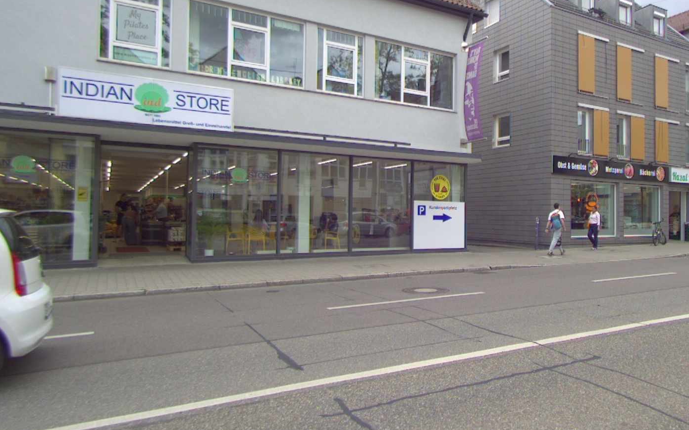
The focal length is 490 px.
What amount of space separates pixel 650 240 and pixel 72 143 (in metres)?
20.8

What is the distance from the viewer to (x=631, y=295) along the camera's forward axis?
24.3 ft

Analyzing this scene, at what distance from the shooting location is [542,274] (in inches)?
397

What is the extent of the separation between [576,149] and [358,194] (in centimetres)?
880

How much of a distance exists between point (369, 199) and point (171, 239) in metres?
7.40

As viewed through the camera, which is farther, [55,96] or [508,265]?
[508,265]

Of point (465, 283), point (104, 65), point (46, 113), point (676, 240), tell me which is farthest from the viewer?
point (676, 240)

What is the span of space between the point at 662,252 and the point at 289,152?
43.1ft

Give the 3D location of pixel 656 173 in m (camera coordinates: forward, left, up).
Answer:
(20.55, -14.06, 1.80)

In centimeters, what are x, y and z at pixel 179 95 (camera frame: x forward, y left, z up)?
(1169, 378, 266)

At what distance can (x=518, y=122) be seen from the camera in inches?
758

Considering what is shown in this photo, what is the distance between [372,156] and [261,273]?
24.9ft

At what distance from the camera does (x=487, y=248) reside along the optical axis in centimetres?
1647

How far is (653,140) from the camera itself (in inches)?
807

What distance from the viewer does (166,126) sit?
11.4 metres

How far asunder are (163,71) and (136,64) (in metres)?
0.60

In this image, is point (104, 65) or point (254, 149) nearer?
point (104, 65)

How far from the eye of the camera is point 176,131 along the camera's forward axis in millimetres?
12144

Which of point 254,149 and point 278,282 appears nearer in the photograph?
point 278,282

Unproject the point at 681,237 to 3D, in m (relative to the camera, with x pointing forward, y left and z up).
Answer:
(21.07, -15.59, -1.03)

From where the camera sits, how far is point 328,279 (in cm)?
1021

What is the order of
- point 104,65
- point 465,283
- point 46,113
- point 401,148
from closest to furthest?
point 465,283
point 46,113
point 104,65
point 401,148

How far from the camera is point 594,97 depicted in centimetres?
1889
